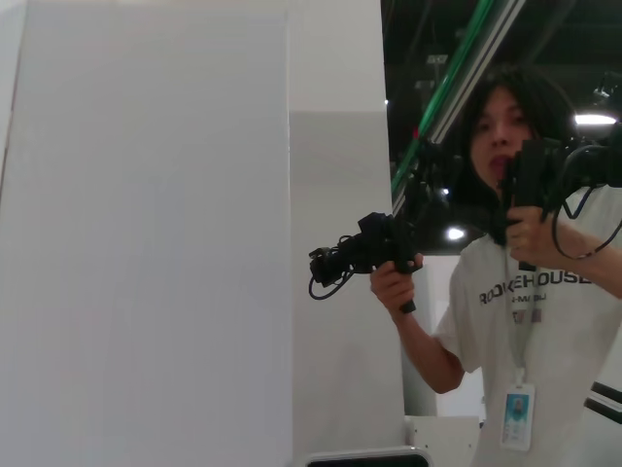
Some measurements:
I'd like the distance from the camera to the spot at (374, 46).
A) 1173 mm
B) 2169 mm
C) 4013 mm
B
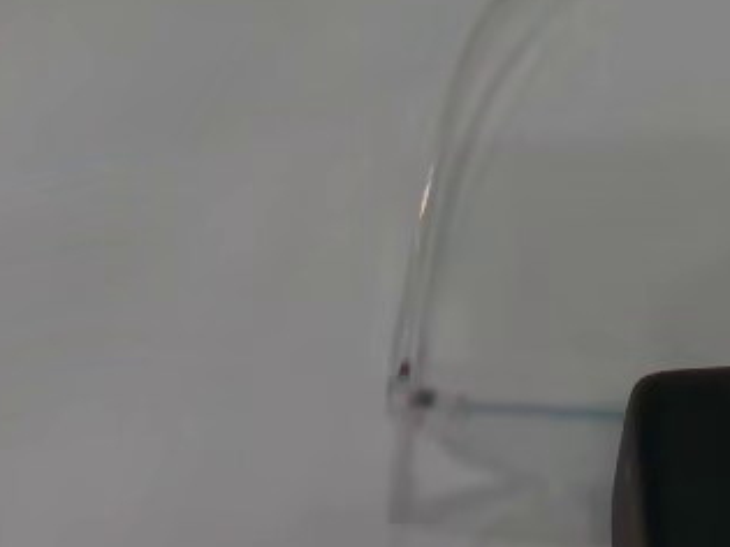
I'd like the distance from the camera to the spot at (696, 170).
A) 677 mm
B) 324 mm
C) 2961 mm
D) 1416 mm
B
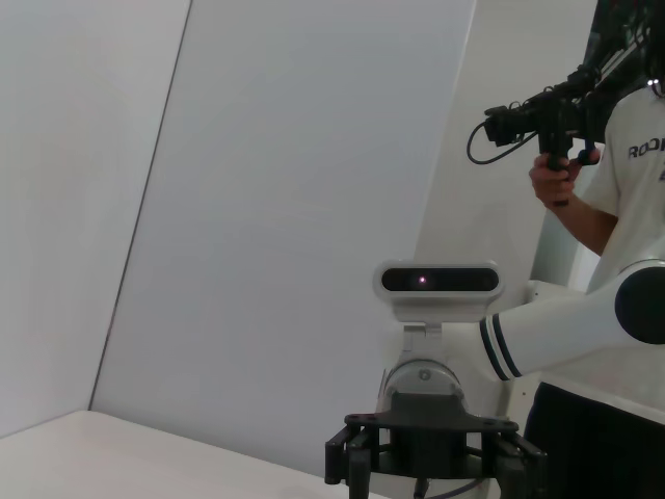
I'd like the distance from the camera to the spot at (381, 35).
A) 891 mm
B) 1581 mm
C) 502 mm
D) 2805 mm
A
